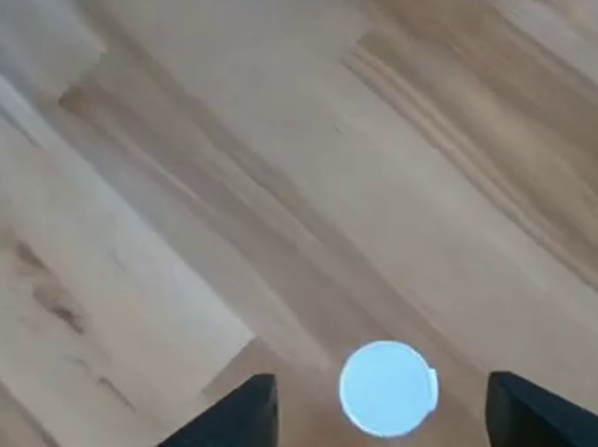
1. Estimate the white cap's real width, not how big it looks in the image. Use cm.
Roughly 2.6 cm
